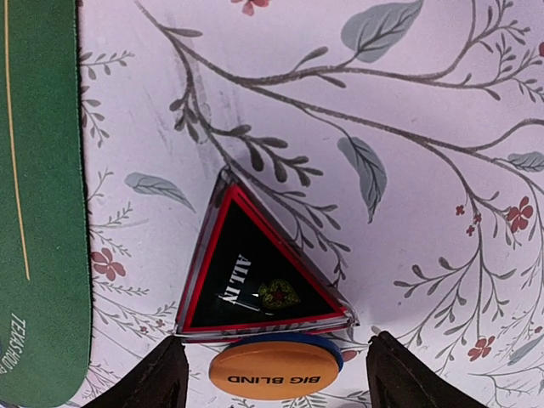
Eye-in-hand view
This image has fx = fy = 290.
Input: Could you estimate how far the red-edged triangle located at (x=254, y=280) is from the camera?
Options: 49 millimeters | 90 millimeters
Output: 90 millimeters
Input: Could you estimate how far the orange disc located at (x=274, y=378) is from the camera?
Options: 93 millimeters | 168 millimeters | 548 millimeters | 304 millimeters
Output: 93 millimeters
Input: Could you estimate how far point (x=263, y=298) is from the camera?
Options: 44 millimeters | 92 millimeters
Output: 92 millimeters
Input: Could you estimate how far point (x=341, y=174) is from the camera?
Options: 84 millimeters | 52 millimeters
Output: 84 millimeters
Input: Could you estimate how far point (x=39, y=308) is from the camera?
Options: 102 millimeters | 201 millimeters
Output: 102 millimeters
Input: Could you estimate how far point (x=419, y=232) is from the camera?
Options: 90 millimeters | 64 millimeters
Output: 90 millimeters
